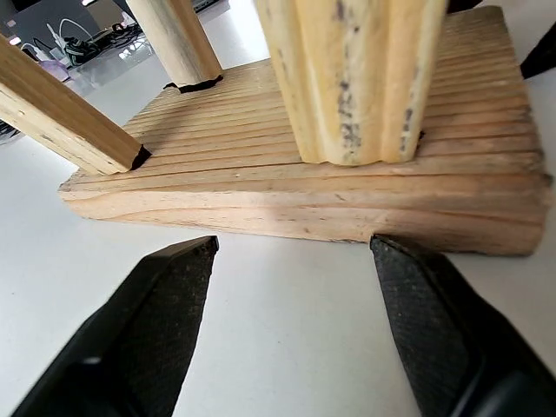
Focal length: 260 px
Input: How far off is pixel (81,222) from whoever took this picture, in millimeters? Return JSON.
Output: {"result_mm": 198}
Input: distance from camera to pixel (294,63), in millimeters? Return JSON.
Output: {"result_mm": 76}
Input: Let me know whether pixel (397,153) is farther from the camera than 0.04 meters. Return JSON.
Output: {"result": true}
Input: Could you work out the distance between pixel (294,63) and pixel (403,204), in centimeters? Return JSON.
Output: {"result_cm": 5}
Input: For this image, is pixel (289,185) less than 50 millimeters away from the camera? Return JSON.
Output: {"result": false}
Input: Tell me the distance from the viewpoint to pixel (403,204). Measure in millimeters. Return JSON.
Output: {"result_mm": 84}
